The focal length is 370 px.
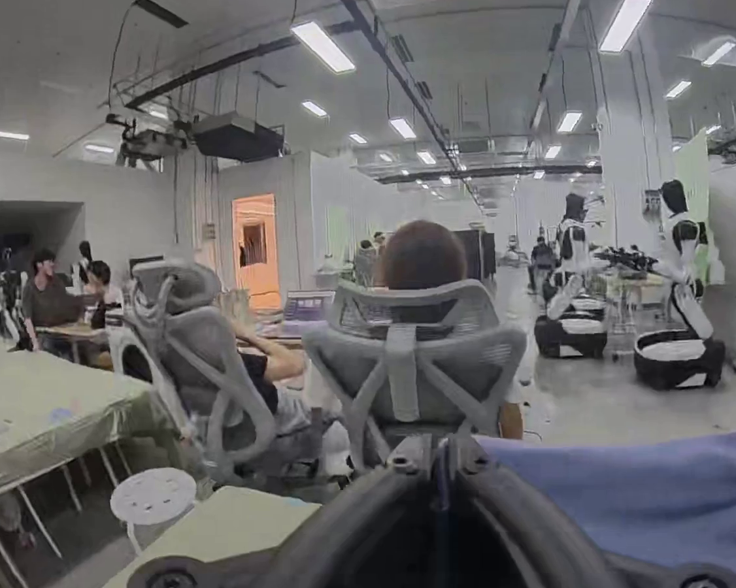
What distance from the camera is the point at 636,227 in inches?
169.88

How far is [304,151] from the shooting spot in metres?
6.617

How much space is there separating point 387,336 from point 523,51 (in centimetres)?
702.6

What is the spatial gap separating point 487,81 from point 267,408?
25.494 feet

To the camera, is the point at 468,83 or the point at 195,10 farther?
the point at 468,83

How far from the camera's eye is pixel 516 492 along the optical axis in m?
0.076

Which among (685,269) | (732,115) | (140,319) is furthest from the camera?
(732,115)

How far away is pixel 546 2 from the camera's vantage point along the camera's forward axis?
4083 mm

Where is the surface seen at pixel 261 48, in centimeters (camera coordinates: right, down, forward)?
(-143.9, -295.1, 384.1)

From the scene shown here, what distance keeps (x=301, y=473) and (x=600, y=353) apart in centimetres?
284.1

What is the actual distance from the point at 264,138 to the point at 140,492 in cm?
642.7

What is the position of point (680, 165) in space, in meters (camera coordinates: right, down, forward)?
(3.078, -1.311, 2.667)

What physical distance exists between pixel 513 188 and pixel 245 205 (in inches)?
217.18

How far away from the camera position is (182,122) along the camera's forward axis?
6.008 meters

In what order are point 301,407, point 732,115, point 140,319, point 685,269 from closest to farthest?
point 140,319 → point 301,407 → point 685,269 → point 732,115

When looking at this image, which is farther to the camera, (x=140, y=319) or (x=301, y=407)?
(x=301, y=407)

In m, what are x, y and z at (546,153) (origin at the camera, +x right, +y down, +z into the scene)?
(3.696, -3.000, 6.852)

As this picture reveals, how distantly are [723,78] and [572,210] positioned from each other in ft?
18.273

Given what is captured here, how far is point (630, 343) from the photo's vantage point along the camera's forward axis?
297.5 centimetres

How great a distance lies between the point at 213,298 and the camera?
1023 mm

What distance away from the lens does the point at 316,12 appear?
14.355 ft

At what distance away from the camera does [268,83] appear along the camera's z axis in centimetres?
686.4

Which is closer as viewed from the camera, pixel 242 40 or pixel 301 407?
pixel 301 407
